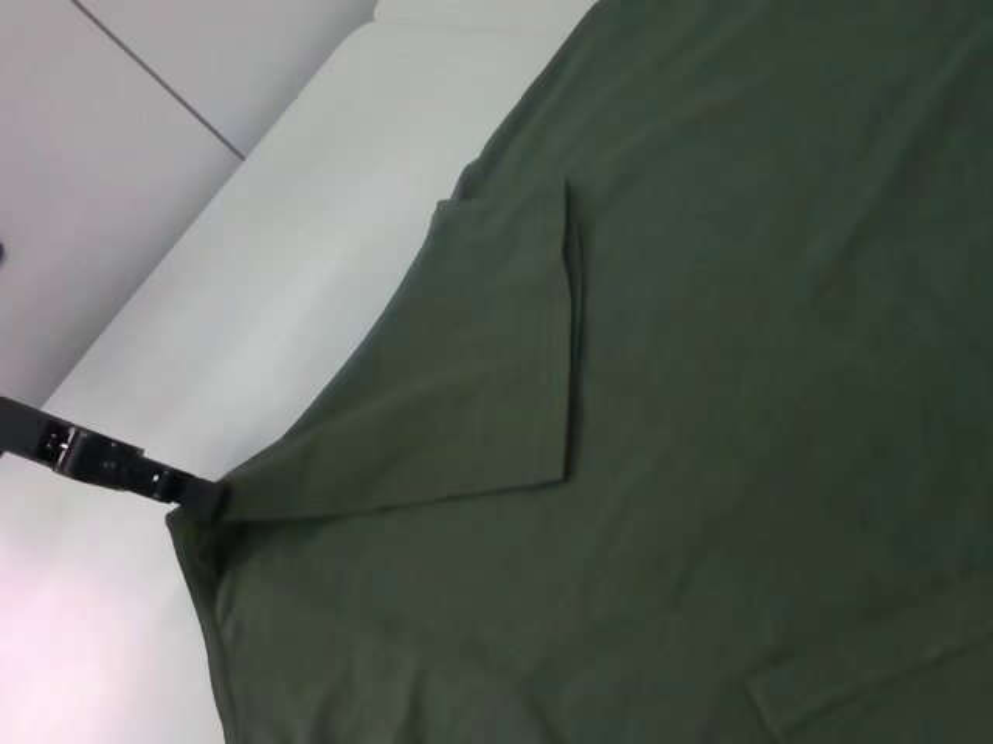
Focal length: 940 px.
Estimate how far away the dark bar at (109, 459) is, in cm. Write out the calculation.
Physical span ≈ 2.4 cm
Edge pixels: (100, 486), (116, 439)
Span in pixels = √((116 − 100)² + (486 − 439)²) = 50 px
Depth = focal length × physical span ÷ span in pixels = 940 × 2.4 ÷ 50 = 45.1 cm
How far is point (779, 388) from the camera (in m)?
0.37
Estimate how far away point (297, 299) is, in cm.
64.5
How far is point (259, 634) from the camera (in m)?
0.47
